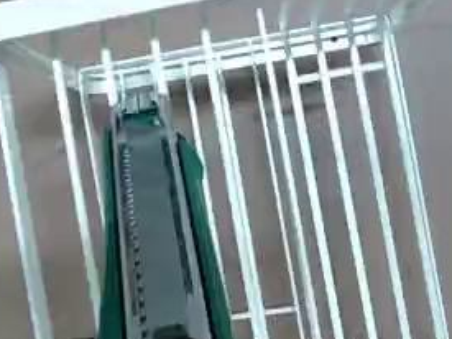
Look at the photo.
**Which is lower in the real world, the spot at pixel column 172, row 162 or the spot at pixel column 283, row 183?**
The spot at pixel column 283, row 183

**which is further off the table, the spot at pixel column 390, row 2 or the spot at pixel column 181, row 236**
The spot at pixel column 181, row 236

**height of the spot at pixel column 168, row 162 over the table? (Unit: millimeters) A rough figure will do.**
Around 204 mm

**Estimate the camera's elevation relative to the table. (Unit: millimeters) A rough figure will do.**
Around 382 mm

